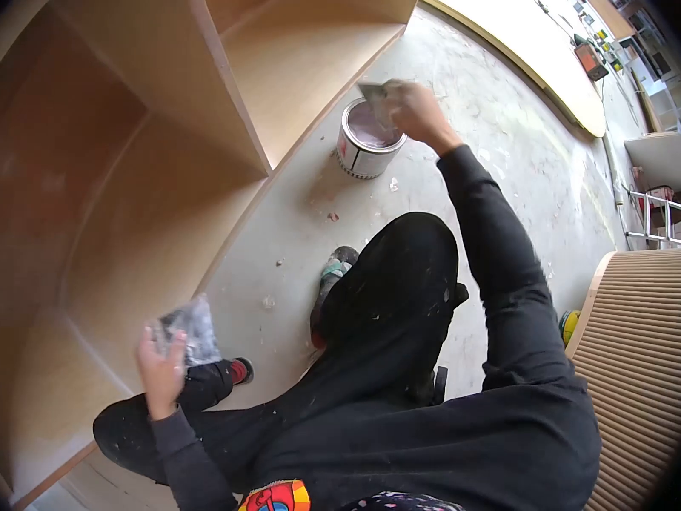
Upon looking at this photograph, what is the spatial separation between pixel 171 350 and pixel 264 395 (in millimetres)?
497

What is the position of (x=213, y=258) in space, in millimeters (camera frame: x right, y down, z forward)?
(-335, 9, 638)

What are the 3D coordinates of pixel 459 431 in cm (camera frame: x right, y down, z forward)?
(11.3, 16.2, 18.5)

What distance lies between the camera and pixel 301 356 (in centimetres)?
71.7

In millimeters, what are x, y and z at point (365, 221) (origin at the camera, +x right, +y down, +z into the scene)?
(72, -97, 750)

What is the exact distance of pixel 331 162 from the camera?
0.745 metres

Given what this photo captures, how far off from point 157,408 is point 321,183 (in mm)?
674

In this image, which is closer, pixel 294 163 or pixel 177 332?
pixel 177 332

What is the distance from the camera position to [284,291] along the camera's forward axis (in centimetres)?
72.4

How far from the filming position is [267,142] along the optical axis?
1521 millimetres

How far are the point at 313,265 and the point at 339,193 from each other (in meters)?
0.221

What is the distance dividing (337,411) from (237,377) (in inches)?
17.58

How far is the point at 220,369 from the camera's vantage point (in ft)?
1.952

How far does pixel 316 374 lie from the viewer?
403mm

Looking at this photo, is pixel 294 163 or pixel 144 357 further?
pixel 294 163

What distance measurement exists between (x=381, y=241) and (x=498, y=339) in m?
0.218

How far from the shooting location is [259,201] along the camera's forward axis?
2.345 ft

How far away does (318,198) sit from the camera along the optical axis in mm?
742

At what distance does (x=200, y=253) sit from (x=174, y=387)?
17.15 inches

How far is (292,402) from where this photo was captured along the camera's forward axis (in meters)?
0.371

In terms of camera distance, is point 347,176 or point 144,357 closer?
point 144,357
